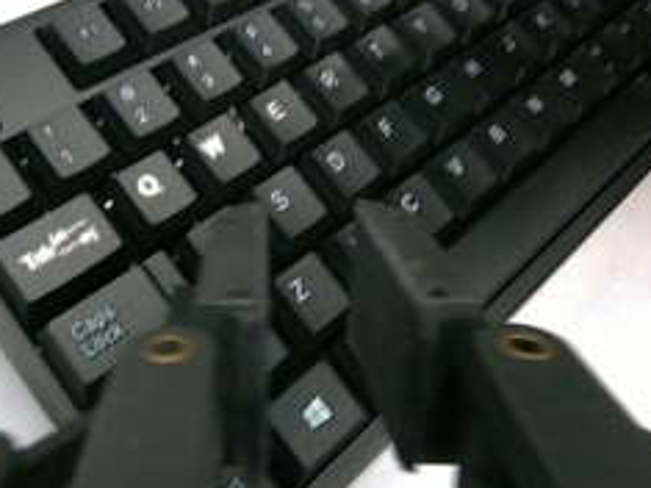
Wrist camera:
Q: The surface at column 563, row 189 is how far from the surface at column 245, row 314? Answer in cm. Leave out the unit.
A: 12.5
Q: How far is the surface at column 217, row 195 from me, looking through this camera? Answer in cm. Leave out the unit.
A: 13.4
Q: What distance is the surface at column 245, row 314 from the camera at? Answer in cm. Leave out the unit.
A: 7.5
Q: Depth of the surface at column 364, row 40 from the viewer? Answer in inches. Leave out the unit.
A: 6.4
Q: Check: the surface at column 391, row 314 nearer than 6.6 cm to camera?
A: No.
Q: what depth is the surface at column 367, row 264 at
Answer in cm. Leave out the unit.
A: 9.5
